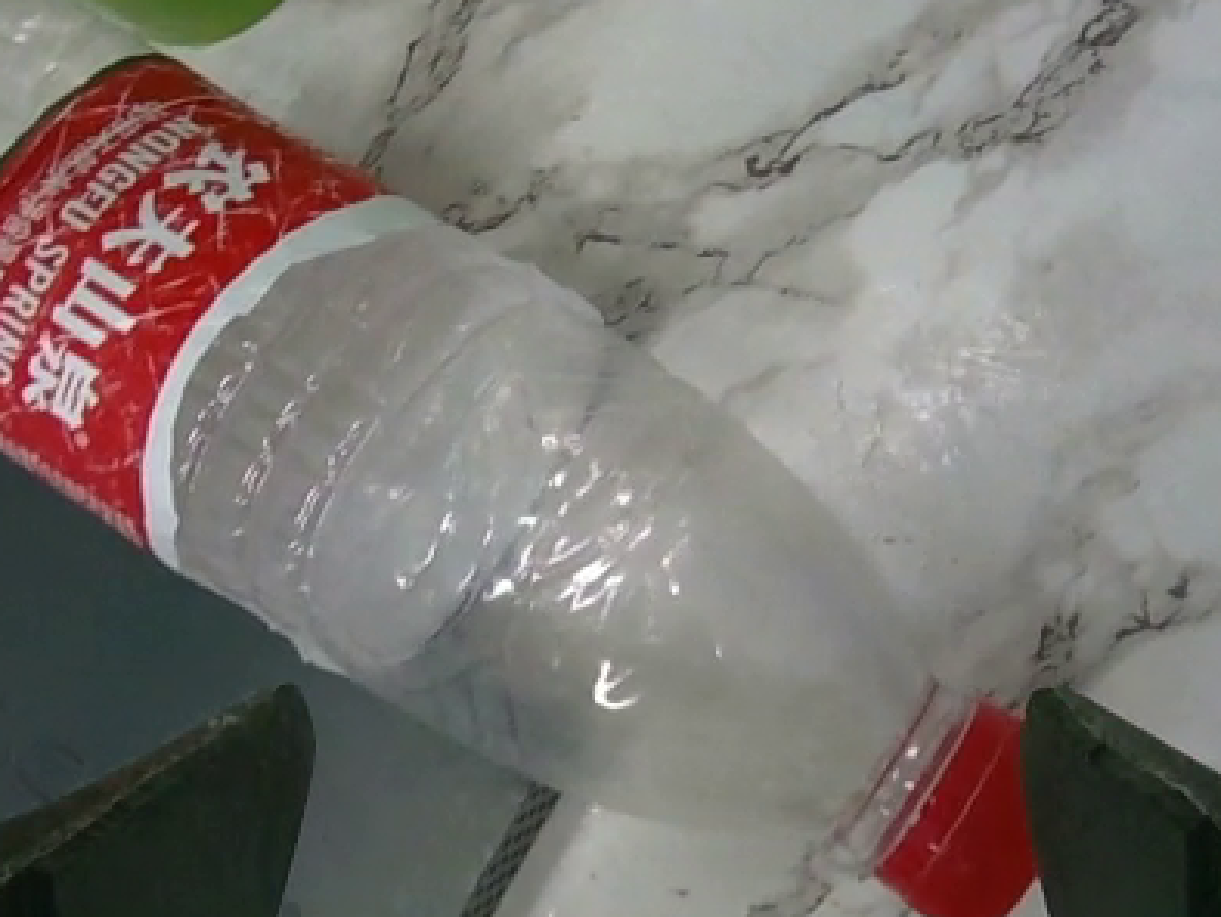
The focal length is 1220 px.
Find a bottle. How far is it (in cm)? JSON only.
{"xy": [364, 422], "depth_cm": 17.1}
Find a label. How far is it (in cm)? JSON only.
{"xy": [144, 215], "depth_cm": 17.8}
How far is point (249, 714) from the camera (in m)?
0.136
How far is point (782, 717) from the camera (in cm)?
16.5
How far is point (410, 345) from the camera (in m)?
0.174
